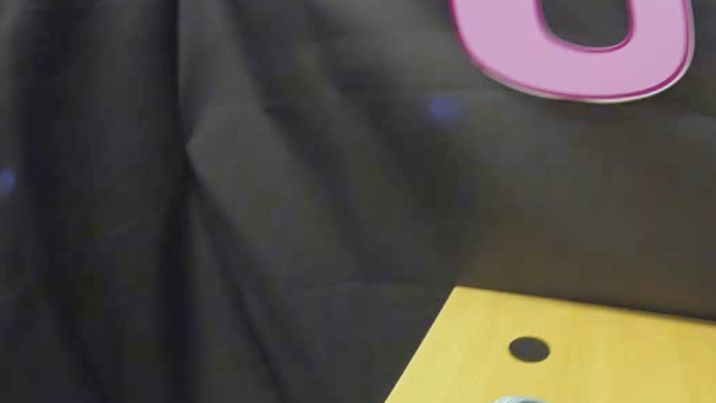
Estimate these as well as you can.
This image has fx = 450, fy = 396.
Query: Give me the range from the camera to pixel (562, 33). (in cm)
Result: 45 centimetres
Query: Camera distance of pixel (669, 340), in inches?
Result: 18 inches
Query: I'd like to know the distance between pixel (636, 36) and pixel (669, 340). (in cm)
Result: 44 centimetres
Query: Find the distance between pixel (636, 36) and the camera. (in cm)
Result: 40 centimetres
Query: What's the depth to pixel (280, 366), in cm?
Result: 73 centimetres
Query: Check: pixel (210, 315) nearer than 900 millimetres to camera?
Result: yes
